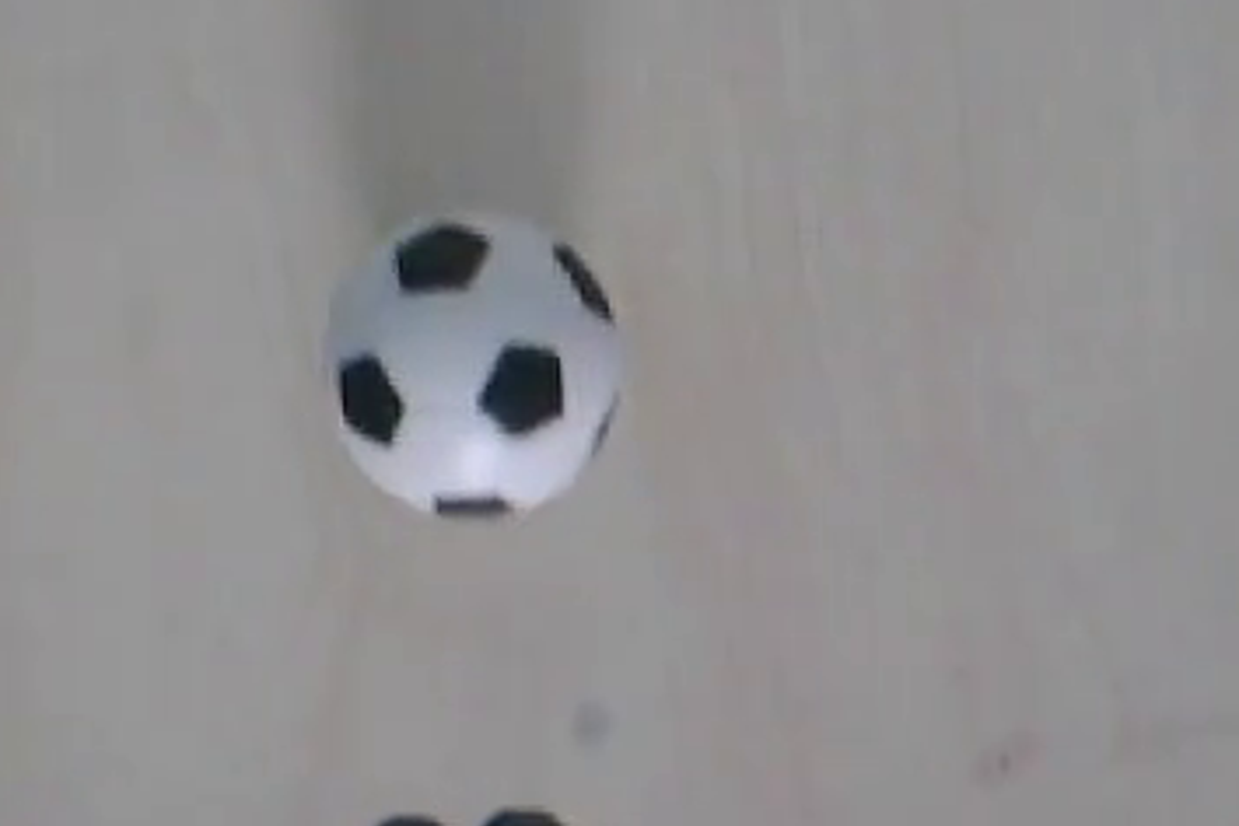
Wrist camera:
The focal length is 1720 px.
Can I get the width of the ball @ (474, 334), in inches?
approximately 1.3 inches
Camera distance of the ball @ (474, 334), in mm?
approximately 186 millimeters
